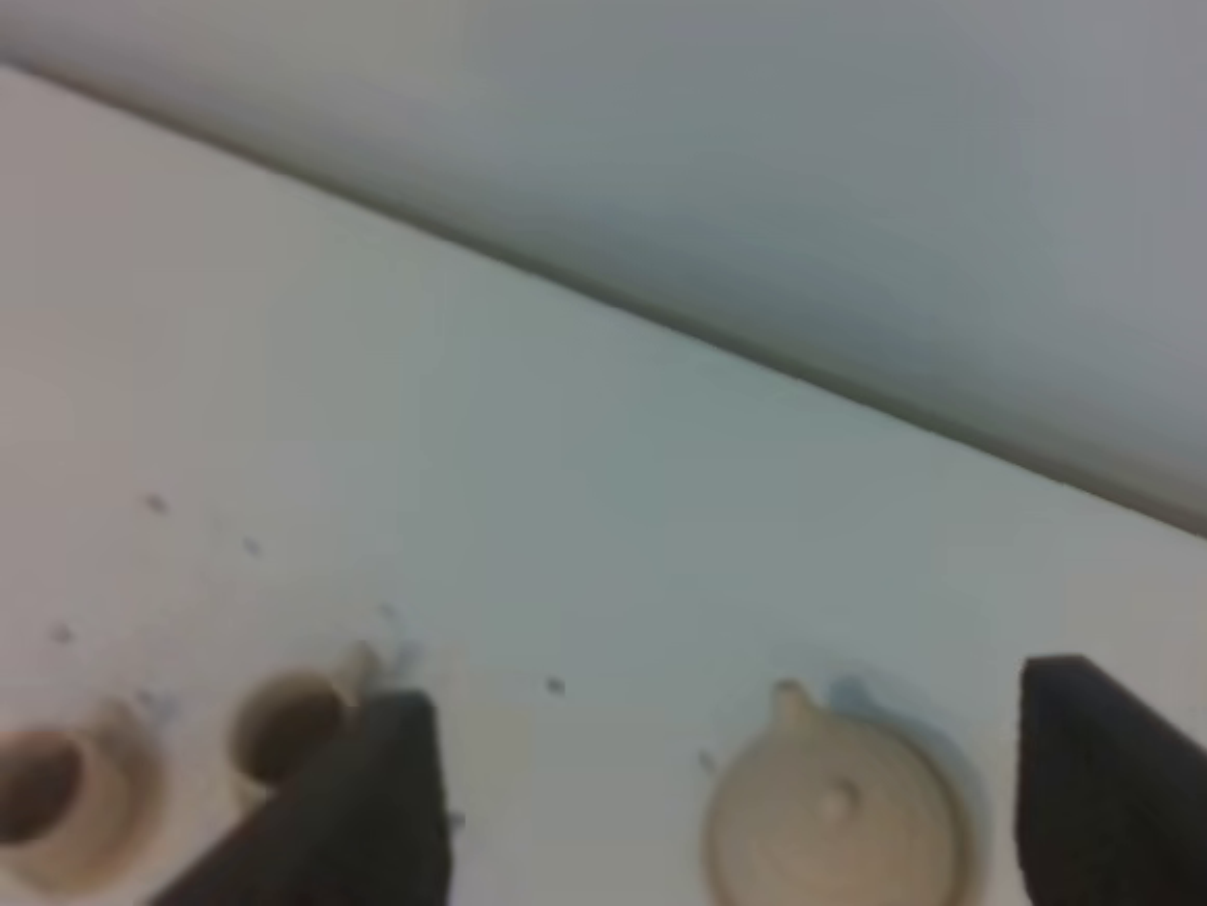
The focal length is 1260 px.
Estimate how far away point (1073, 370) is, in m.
0.596
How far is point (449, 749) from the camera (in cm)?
54.5
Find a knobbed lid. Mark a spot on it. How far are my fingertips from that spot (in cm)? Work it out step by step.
Where the fingertips would meet: pixel (695, 724), depth ≈ 12.0 cm
Knobbed lid: pixel (834, 813), depth ≈ 49.4 cm
Ahead = object depth − fingertip depth = 49.4 − 12.0 = 37.4 cm
Right of the fingertips ≈ 6.1 cm
Down from the fingertips ≈ 12.7 cm
Straight-line distance = √(ahead² + right² + down²) = √(37.4² + 6.1² + 12.7²) = 40.0 cm
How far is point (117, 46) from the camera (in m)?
0.773
